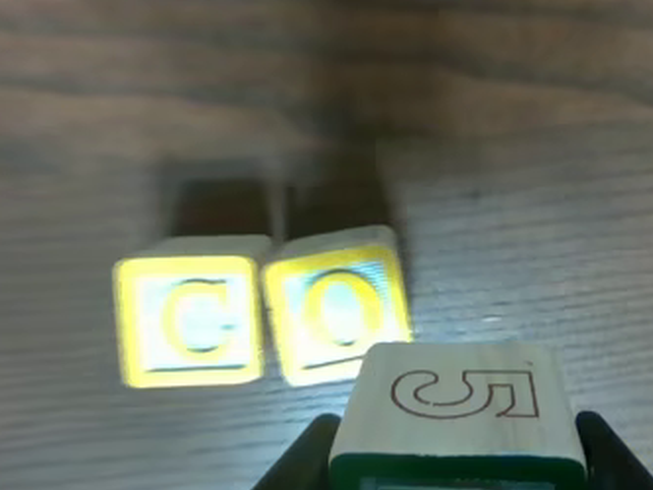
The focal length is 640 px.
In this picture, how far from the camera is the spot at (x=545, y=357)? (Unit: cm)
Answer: Somewhere near 9.1 cm.
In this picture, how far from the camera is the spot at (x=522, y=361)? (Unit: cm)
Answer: Somewhere near 9.1 cm.
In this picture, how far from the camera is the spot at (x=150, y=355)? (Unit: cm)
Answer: Somewhere near 15.4 cm.
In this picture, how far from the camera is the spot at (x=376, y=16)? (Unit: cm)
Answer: Somewhere near 16.5 cm.
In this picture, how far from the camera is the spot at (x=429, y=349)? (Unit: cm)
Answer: Somewhere near 9.8 cm.
